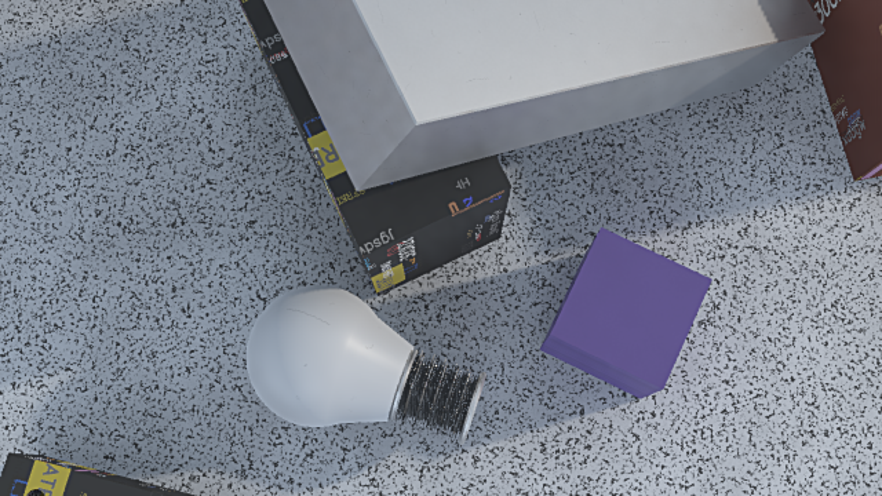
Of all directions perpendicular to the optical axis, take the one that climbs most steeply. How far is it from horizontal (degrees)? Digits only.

13

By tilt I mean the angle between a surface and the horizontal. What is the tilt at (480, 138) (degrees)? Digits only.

90

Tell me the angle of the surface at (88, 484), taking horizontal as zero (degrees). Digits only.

1

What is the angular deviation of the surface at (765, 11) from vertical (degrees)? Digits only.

58

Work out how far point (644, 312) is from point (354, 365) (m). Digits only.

0.09

